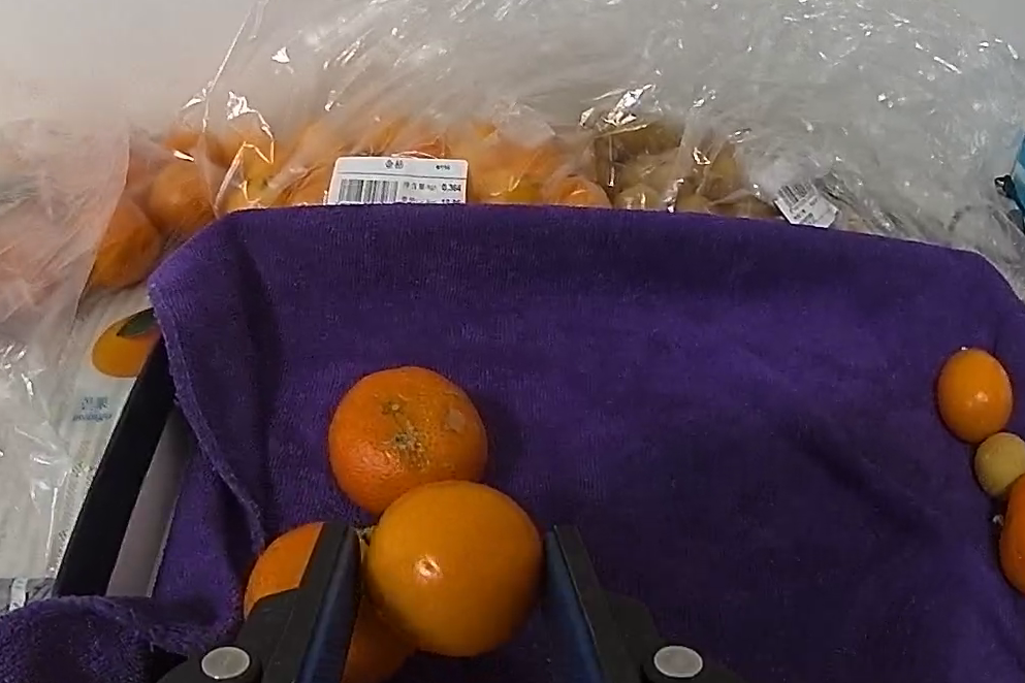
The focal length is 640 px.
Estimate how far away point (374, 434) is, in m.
0.15
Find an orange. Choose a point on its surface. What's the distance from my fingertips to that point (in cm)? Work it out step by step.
Where the fingertips would meet: pixel (449, 545), depth ≈ 13.1 cm
Orange: pixel (451, 570), depth ≈ 10.0 cm
Forward = object depth - fingertip depth = 10.0 - 13.1 = -3.1 cm
Right of the fingertips ≈ 0.0 cm
Down from the fingertips ≈ -0.4 cm
Straight-line distance = √(forward² + right² + down²) = √((-3.1)² + 0.0² + (-0.4)²) = 3.1 cm
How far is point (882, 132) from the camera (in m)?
0.26
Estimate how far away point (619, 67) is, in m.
0.26
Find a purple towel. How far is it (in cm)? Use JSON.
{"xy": [709, 393], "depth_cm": 19.4}
